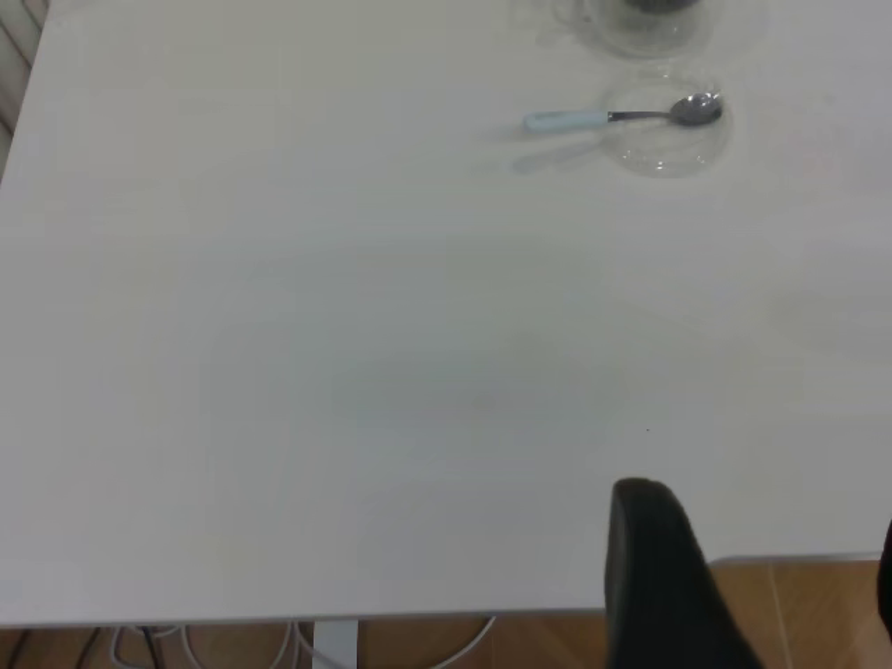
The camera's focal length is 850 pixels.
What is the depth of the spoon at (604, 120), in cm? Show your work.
Real size: about 13.1 cm
Edge pixels: (527, 130), (720, 106)
Apparent size = sqrt((720 - 527)^2 + (130 - 106)^2) = 194 px
Depth = focal length * real size / apparent size = 850 * 13.1 / 194 = 57.4 cm
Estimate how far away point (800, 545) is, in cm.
45.3
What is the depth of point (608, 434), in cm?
48.2
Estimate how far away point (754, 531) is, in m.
0.457
